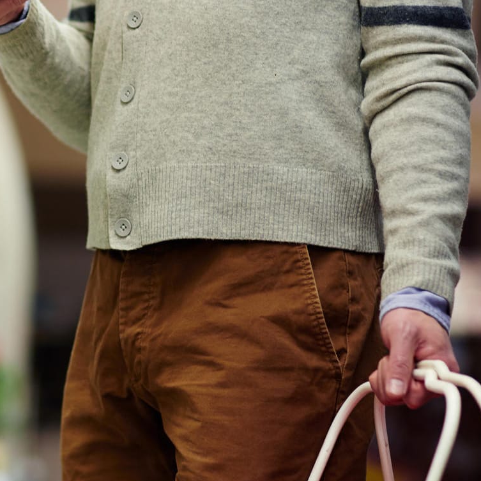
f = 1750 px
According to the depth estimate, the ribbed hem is 2.1 m from the camera.
